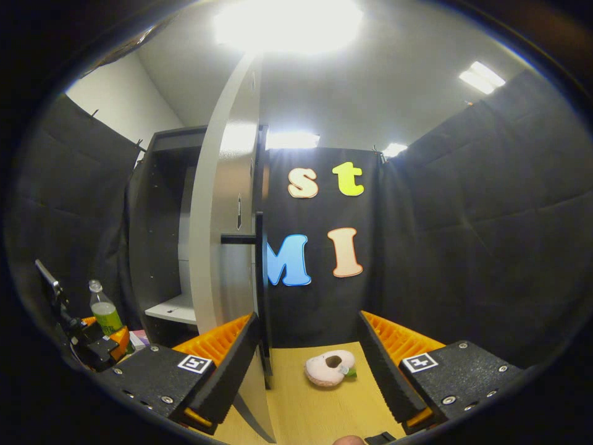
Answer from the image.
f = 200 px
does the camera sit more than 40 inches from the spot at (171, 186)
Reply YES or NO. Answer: NO
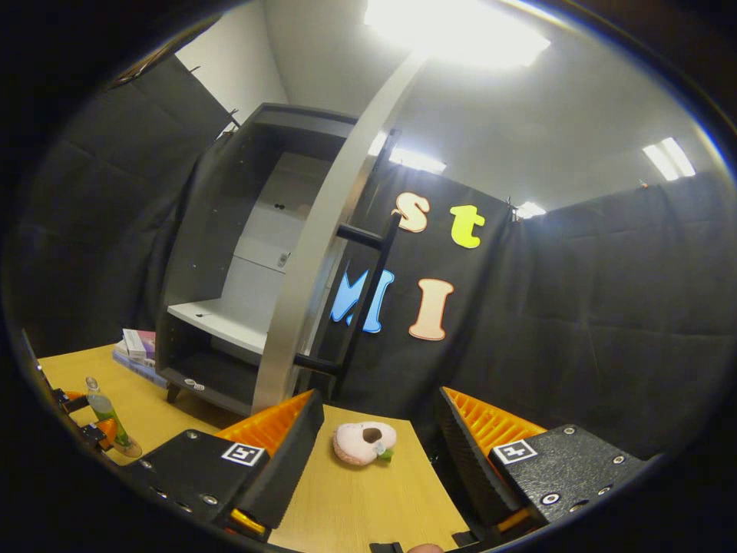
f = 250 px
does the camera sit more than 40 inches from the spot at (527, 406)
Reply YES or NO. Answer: NO
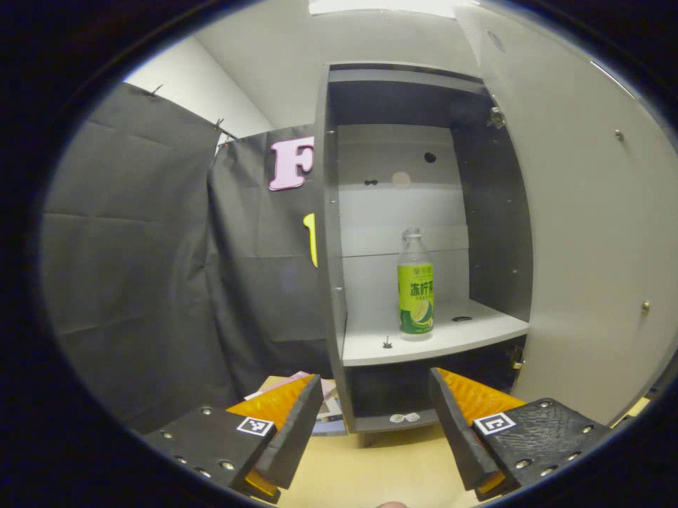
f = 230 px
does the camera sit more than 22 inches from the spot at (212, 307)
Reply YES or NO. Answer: YES
